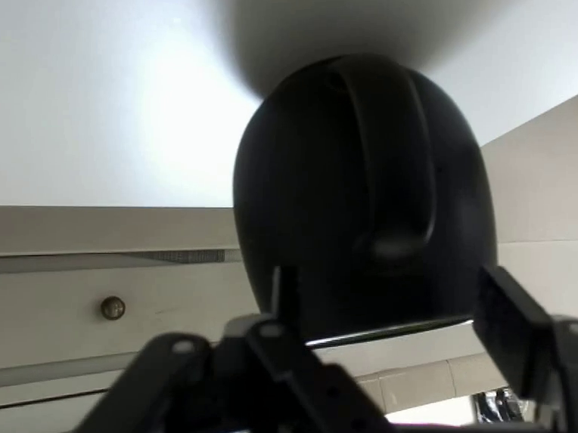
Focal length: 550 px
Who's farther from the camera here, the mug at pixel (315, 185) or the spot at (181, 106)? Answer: the spot at (181, 106)
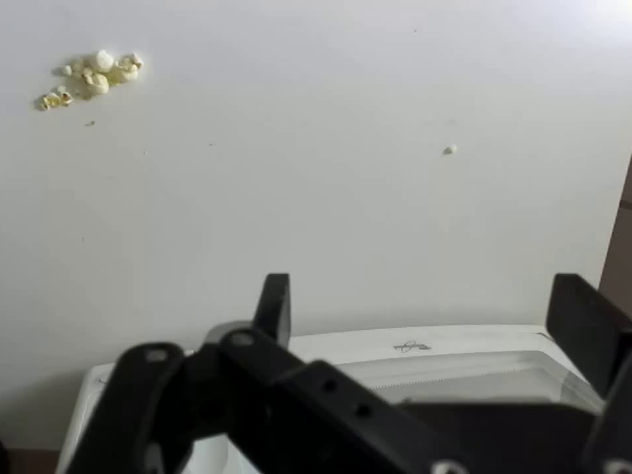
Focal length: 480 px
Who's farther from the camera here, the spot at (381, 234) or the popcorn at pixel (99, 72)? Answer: the spot at (381, 234)
